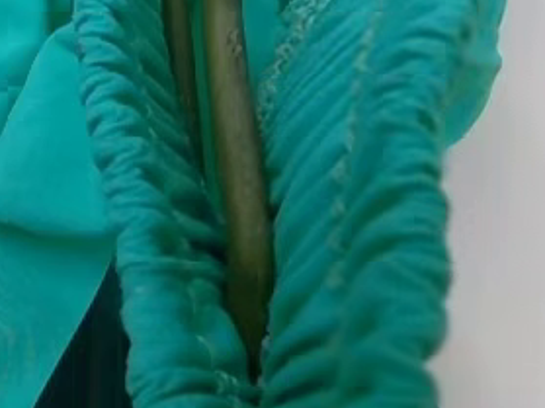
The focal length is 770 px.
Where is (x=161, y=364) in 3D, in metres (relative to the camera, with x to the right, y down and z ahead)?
(-0.009, 0.013, 0.061)

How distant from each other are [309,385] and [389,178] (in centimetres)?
1.7

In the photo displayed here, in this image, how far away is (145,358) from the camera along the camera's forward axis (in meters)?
0.06

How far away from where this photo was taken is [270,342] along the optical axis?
2.60 inches

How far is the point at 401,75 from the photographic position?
6.7 cm

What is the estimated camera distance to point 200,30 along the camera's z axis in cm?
8.5

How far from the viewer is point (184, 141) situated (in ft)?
0.24

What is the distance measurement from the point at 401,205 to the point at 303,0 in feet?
0.12

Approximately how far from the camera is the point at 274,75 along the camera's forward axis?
0.270 feet

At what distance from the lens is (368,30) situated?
73 millimetres

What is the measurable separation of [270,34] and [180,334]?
0.139 ft

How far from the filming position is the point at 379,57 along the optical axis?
0.227 feet

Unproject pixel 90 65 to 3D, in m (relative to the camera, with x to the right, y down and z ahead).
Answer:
(-0.017, -0.013, 0.072)

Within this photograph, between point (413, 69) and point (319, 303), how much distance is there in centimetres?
2.1

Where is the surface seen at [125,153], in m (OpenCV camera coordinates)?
(-0.013, -0.004, 0.067)

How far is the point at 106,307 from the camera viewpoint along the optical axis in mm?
64

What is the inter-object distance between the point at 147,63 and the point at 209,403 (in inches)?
1.29
